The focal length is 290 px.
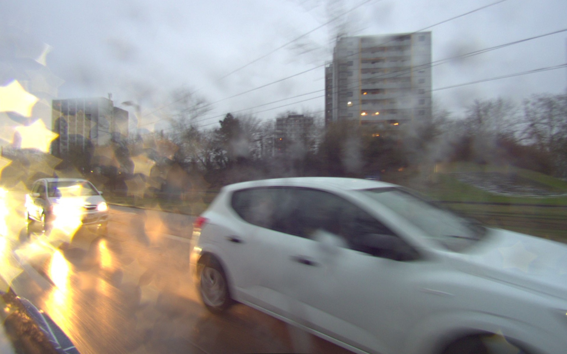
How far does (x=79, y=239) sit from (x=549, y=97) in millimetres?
85569

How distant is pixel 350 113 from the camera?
893 cm

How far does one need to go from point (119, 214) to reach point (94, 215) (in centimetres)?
422

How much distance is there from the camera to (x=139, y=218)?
12.3 m

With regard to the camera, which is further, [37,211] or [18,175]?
[18,175]

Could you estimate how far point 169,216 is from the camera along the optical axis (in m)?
13.1

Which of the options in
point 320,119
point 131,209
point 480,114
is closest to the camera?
point 131,209

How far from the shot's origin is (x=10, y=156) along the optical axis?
179 ft

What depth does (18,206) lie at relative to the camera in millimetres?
10907

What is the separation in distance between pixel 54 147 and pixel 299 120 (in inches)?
1199

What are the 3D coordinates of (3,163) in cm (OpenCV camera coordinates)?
(-5060, -215, 5409)

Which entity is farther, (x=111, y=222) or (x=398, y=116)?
(x=398, y=116)

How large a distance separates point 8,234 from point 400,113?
8383cm

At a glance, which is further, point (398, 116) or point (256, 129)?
point (398, 116)

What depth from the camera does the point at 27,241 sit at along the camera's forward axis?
8.20 meters

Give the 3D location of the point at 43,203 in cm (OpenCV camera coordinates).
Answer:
(-726, 83, 907)

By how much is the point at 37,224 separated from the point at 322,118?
1916cm

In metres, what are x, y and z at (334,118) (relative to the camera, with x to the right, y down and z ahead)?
(4.39, -4.38, 23.21)

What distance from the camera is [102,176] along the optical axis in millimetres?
79208

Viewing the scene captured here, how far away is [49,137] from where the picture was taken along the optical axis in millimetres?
35049

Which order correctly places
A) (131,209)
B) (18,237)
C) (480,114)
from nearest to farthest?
1. (18,237)
2. (131,209)
3. (480,114)

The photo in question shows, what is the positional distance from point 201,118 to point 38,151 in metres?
31.5

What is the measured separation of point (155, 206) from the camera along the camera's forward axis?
15.7 m
